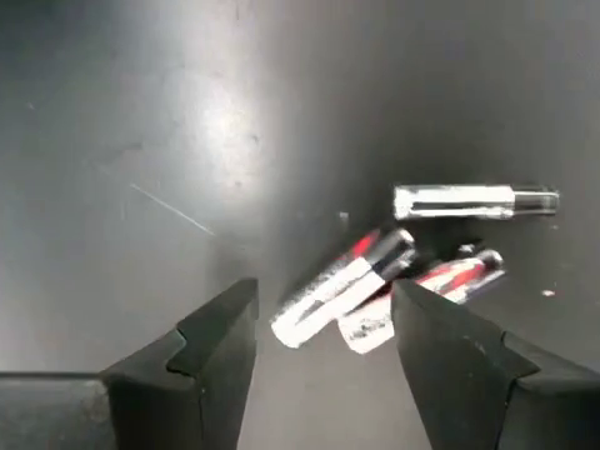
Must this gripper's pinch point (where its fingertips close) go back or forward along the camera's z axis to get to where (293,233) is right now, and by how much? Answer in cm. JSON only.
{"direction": "forward", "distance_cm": 2.6}

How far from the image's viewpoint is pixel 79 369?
0.506 ft

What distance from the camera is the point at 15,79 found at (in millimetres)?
133

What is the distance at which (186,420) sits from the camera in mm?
52

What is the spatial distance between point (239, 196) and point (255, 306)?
48 mm

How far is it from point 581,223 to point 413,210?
0.175 ft

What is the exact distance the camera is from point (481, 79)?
0.394 feet

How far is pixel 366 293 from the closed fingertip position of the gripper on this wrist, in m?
0.019

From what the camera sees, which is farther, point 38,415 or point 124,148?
point 124,148

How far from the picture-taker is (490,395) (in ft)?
0.211

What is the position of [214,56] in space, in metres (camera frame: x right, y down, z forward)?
(-0.027, -0.052, 0.125)

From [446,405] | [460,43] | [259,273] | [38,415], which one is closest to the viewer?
[38,415]

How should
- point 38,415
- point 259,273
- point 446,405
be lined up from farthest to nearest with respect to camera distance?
point 259,273 → point 446,405 → point 38,415

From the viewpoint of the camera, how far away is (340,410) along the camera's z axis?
0.147 m

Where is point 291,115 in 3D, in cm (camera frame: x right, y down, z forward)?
(-0.3, -3.4, 12.8)

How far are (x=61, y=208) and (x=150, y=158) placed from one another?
0.039m

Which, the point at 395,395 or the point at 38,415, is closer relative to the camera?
the point at 38,415

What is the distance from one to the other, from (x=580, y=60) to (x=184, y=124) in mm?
119

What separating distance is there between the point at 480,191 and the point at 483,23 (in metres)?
0.048

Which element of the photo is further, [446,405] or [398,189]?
[398,189]

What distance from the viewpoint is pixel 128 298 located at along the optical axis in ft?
0.476

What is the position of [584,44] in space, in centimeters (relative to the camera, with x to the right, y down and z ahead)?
(8.0, -5.1, 11.6)

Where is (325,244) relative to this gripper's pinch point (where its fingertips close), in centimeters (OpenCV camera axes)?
(0.1, -1.4, 2.4)

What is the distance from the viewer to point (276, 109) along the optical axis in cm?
12.8

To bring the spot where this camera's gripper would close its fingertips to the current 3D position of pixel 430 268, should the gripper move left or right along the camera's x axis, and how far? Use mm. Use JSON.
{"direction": "right", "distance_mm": 34}

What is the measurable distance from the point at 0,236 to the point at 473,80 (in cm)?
17.0

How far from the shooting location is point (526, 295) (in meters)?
0.130
